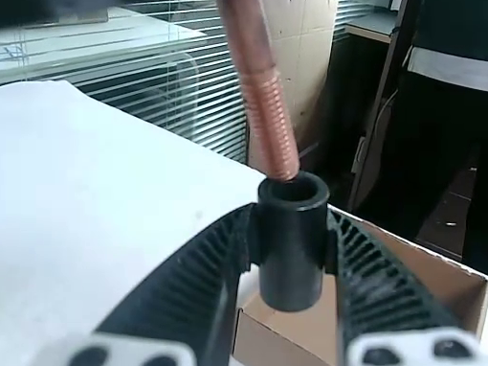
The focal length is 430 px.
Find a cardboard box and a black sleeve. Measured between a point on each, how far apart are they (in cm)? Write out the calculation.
Cardboard box: at (448, 279), depth ≈ 37.5 cm
Black sleeve: at (294, 245), depth ≈ 12.2 cm
Offset across the image ≈ 15.1 cm
Depth offset = 37.5 − 12.2 = 25.3 cm
Distance = √(offset across the image² + depth offset²) = √(15.1² + 25.3²) = 29.5 cm
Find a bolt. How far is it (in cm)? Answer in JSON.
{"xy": [266, 97], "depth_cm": 10.0}
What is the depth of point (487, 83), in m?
0.747
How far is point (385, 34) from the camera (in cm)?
145.3
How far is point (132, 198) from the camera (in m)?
0.454
